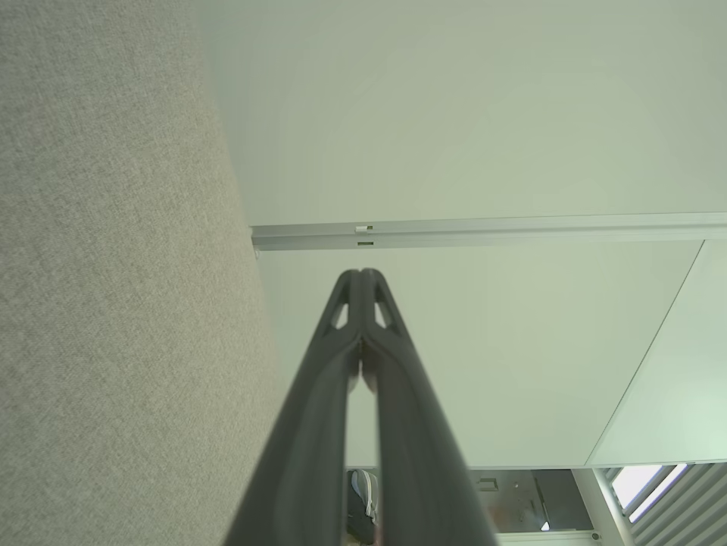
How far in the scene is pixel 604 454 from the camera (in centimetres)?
119.1

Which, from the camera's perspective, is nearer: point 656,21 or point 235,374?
point 235,374

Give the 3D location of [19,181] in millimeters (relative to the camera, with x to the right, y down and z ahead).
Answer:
(-132, -35, 131)

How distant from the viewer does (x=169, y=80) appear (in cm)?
23.5

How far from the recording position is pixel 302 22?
0.527 m

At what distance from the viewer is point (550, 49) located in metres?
0.528

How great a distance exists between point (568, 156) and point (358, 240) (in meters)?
0.403

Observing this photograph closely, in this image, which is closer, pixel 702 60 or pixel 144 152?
pixel 144 152

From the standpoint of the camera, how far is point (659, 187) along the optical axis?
0.669 m

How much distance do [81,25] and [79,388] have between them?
169mm

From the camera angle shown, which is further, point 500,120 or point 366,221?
point 366,221

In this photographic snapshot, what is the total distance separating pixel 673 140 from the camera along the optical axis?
2.018ft

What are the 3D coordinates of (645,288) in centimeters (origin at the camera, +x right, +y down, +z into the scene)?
(60.8, 3.3, 80.6)

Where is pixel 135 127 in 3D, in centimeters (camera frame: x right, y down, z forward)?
(-12.8, -8.2, 19.9)

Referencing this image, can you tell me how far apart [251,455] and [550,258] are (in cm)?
67.0

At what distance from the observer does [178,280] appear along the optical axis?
24.1cm

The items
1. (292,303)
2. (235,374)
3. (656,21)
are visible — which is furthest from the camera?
(292,303)

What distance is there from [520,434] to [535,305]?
0.541 meters

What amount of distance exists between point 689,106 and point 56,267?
2.719 ft

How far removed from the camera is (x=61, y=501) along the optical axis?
0.149 m

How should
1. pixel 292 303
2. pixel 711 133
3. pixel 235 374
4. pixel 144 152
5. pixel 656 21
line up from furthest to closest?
pixel 292 303, pixel 711 133, pixel 656 21, pixel 235 374, pixel 144 152

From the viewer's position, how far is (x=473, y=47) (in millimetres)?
533

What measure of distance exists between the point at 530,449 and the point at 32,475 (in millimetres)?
1361
